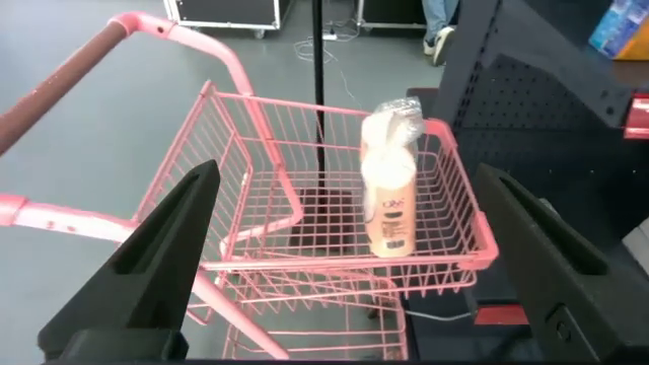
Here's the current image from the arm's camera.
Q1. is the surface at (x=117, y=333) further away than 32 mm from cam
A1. yes

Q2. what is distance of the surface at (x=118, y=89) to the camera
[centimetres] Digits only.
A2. 190.5

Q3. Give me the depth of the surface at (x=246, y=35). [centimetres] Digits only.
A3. 236.5

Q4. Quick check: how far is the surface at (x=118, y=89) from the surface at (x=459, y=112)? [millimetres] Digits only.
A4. 1954

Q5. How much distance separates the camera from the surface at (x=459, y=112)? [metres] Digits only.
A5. 0.655

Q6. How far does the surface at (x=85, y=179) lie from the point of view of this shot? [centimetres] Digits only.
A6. 147.6

